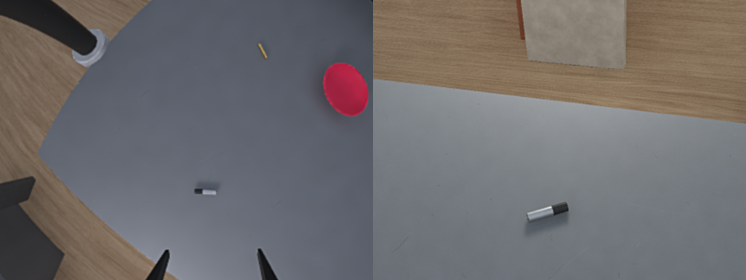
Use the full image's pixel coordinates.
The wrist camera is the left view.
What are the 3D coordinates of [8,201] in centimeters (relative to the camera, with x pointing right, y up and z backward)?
(-131.8, -34.7, -122.8)

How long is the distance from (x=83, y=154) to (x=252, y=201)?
395 mm

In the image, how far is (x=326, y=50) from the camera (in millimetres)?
423

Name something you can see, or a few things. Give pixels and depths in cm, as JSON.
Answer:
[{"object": "battery", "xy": [206, 191], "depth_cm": 43.4}, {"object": "bowl", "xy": [346, 89], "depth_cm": 41.0}]

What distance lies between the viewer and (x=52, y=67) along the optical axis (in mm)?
1479

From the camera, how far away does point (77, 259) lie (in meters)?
1.409

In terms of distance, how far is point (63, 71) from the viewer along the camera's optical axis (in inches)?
57.54

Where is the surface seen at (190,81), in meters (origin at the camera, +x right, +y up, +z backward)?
(0.005, 0.123, -0.457)

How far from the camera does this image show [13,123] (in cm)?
151.8

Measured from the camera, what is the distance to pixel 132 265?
135.0 centimetres

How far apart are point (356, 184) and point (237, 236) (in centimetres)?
31.3

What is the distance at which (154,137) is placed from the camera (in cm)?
46.1

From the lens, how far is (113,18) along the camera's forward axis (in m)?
1.429

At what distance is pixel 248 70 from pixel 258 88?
0.143 feet
